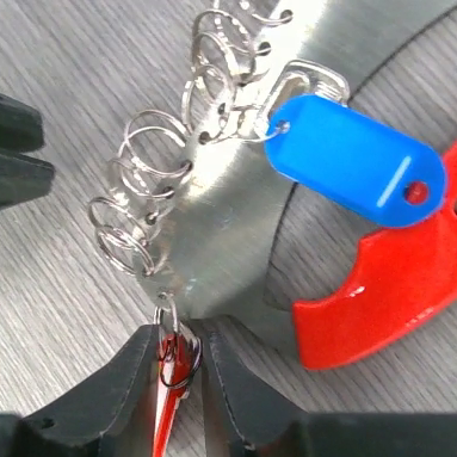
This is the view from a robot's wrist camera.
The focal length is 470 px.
Suppose the blue tag at x=358, y=161 was accidentally set down in the red-tagged key at x=178, y=363's spot. To return it, should it go right or left in this view? Right
In standard pixel coordinates, does the blue tag at x=358, y=161 have a larger x-coordinate than the red-tagged key at x=178, y=363? Yes
